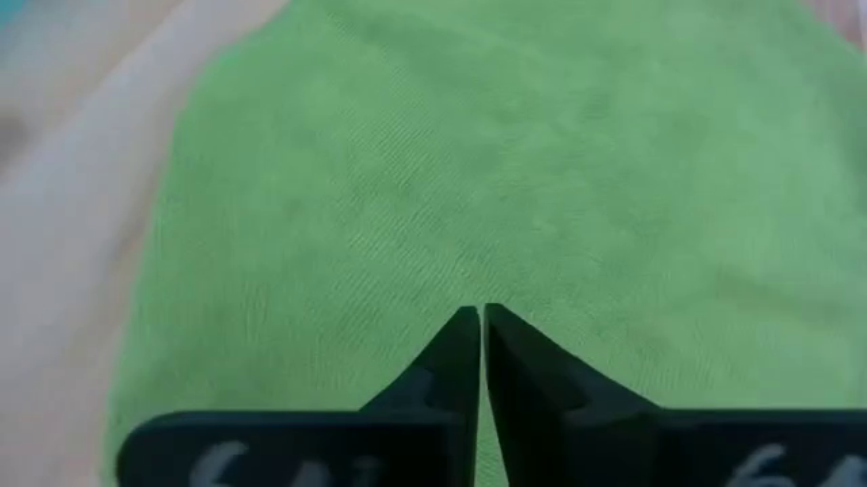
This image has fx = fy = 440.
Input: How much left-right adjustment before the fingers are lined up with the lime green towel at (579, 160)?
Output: 5.5 cm right
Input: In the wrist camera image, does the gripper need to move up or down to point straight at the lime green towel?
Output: Up
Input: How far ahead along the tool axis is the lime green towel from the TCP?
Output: 10.9 cm
